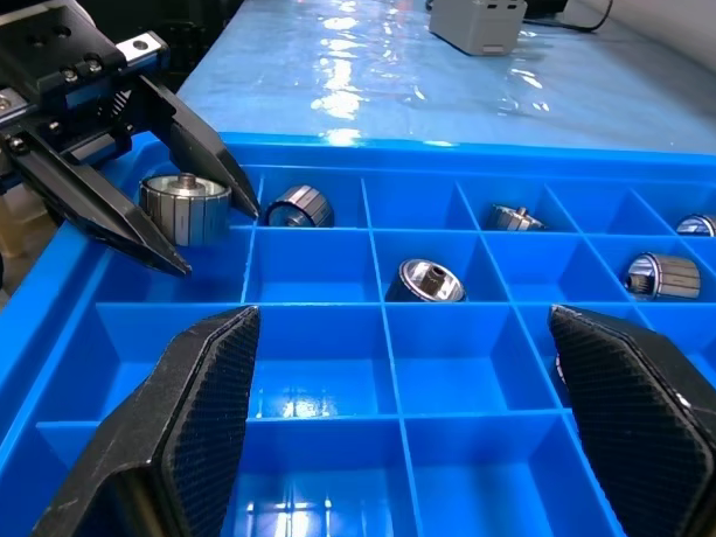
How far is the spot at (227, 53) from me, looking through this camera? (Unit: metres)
0.545

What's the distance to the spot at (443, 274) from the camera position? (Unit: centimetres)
21.0

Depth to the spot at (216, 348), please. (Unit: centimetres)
7.6

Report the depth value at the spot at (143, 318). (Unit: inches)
6.7

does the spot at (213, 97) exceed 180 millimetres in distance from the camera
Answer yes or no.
Yes

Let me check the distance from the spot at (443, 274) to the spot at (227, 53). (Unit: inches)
18.4

